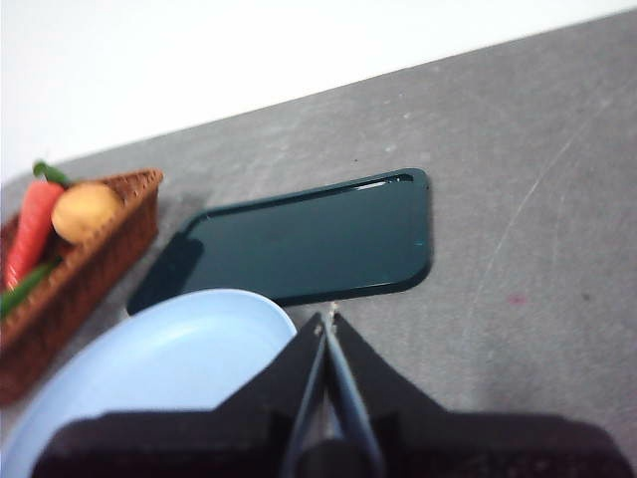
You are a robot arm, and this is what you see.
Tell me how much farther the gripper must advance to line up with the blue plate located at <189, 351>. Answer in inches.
Around 6.6 in.
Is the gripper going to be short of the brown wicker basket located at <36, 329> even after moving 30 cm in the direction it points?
No.
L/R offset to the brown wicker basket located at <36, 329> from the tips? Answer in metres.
Left by 0.217 m.
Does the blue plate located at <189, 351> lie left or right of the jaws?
Left.
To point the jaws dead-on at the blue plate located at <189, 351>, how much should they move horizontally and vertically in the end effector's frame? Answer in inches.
Left by 4.0 in, down by 5.1 in.
